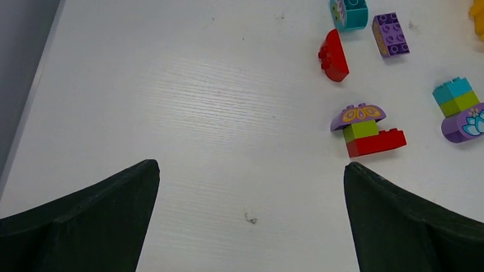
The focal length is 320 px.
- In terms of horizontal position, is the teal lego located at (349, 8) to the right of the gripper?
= yes
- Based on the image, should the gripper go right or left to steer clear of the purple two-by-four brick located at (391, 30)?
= left
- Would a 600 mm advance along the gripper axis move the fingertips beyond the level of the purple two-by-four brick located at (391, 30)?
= yes
